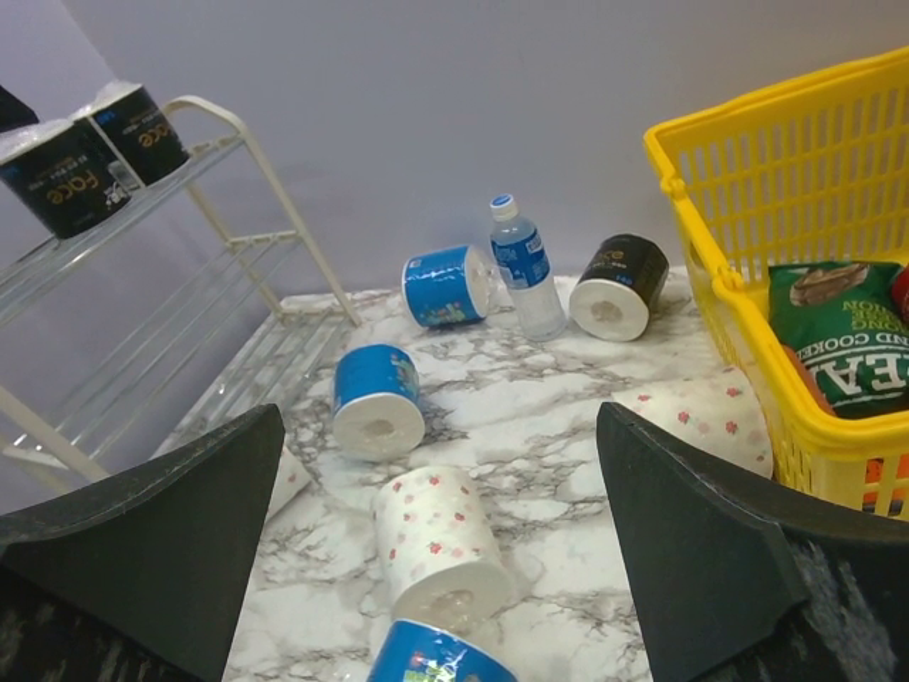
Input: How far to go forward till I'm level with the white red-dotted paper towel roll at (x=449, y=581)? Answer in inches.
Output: 2.6 inches
